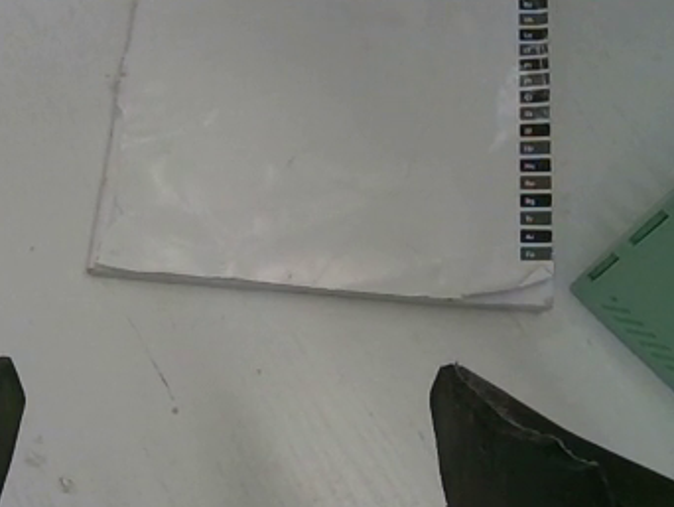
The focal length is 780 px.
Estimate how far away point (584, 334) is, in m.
0.302
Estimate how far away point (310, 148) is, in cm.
32.2
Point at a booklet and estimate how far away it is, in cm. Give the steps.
Location: (332, 127)
Endpoints: (130, 35), (549, 64)
Span in pixels = sqrt((549 - 130)**2 + (64 - 35)**2) = 420 px
Real span ~ 18.2 cm
Depth = focal length * real span / span in pixels = 780 * 18.2 / 420 = 33.8 cm
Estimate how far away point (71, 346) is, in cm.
30.1
